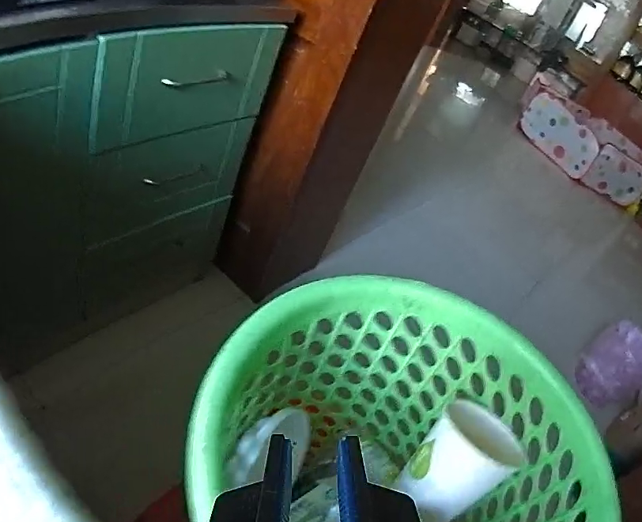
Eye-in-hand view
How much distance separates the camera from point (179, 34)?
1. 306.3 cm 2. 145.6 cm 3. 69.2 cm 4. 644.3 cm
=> 3
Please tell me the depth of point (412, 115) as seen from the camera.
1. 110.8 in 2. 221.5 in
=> 1
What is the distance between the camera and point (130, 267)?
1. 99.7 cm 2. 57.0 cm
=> 1
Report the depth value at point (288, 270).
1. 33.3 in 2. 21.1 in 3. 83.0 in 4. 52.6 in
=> 4
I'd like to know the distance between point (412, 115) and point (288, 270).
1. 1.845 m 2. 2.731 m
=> 1
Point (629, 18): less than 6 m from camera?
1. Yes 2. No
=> 1
